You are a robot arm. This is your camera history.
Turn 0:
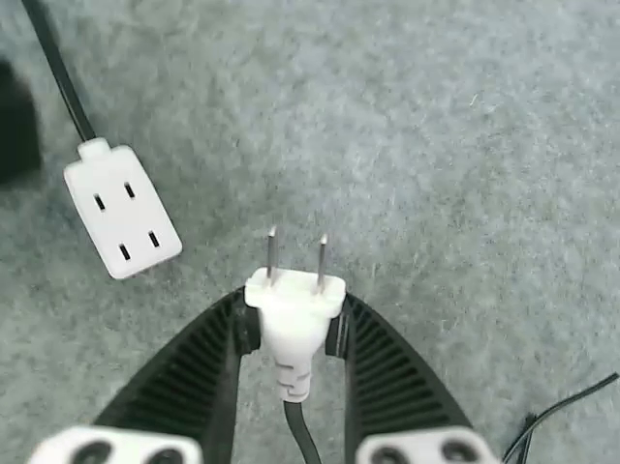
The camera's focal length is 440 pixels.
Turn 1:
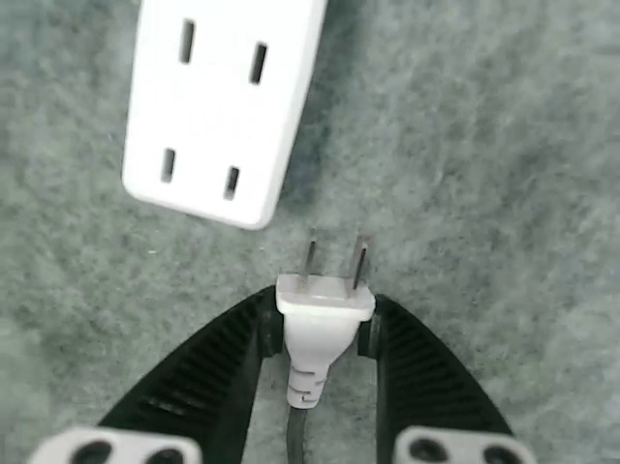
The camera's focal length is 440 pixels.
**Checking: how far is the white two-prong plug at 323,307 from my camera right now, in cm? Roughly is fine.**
About 11 centimeters.

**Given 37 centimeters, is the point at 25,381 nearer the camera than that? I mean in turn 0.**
Yes.

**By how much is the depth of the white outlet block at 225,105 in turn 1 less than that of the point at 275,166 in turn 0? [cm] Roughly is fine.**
13 centimeters.

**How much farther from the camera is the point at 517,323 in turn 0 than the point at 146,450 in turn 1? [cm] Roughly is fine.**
18 centimeters.

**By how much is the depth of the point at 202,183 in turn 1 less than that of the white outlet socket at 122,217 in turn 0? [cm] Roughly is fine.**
9 centimeters.

